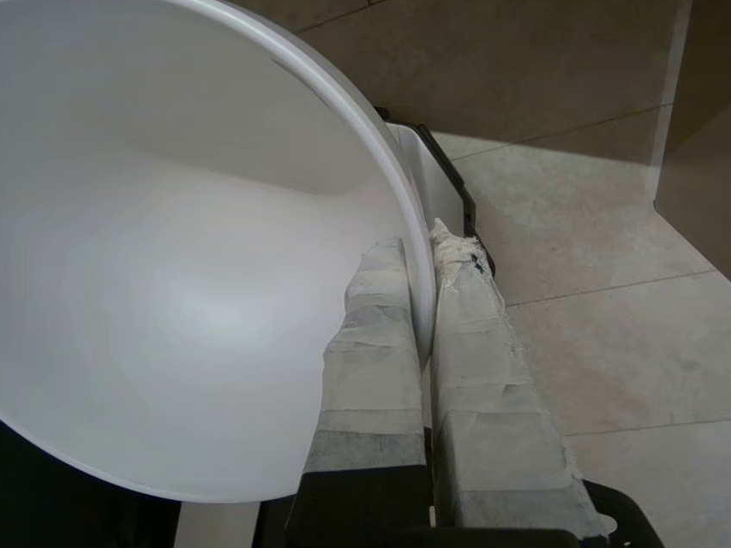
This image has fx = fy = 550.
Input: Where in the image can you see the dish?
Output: x=124, y=253
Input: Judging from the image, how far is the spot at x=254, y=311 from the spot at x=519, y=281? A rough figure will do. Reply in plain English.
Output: The distance is about 107 centimeters.
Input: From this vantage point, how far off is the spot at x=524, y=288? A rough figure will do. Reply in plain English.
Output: Somewhere near 119 centimeters.
